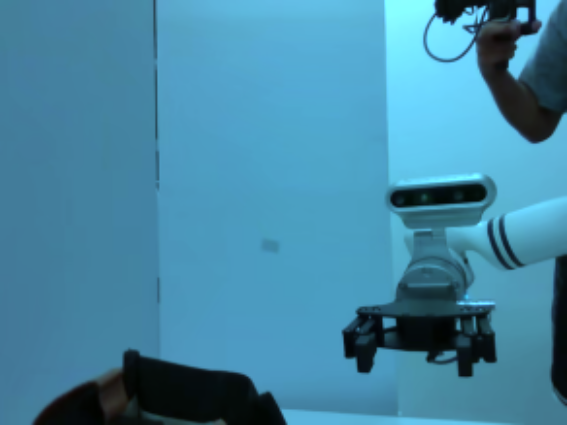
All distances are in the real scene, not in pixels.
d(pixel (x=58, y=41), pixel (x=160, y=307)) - 16.8 inches.
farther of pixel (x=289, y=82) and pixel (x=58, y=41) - Pixel (x=289, y=82).
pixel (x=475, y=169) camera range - 73.0 inches.
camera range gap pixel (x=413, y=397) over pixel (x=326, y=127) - 45.2 inches.
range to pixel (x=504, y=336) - 74.4 inches.
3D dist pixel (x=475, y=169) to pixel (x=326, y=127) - 47.2 inches.
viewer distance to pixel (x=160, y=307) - 34.2 inches.
